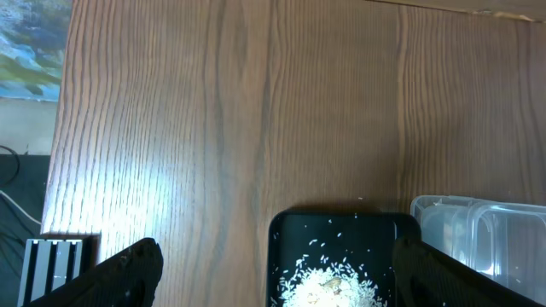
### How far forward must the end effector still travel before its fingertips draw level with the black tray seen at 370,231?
0.217 m

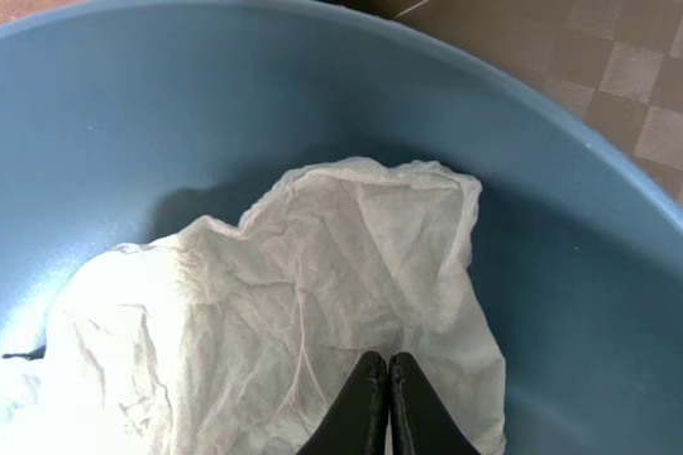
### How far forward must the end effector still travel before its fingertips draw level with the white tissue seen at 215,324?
0.017 m

